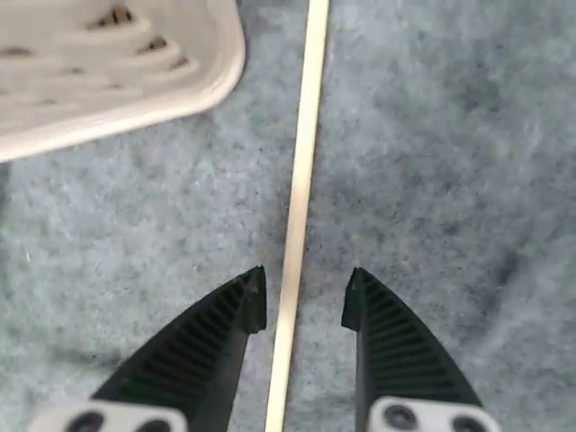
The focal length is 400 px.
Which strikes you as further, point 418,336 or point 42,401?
point 42,401

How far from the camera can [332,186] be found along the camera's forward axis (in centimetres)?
12.8

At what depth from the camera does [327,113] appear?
0.125 m

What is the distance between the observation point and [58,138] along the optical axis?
129 mm

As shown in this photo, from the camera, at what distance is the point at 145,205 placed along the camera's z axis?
131 millimetres

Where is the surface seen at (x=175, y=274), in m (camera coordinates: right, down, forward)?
(-0.039, 0.019, 0.133)

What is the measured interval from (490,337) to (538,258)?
3.0 cm

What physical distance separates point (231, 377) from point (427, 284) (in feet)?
0.226

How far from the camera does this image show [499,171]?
0.126m

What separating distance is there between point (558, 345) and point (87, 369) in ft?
0.520

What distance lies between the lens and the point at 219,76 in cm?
12.3

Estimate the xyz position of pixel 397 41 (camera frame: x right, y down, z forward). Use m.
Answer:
(0.030, -0.052, 0.121)

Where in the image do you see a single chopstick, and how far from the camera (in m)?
[303, 179], 0.127 m

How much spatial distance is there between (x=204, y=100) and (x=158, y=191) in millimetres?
32

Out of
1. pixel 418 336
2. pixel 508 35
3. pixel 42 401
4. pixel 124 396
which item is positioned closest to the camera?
pixel 124 396

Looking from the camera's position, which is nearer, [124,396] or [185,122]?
[124,396]

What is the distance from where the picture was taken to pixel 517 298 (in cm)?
13.2

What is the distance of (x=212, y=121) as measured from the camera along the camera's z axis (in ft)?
0.414
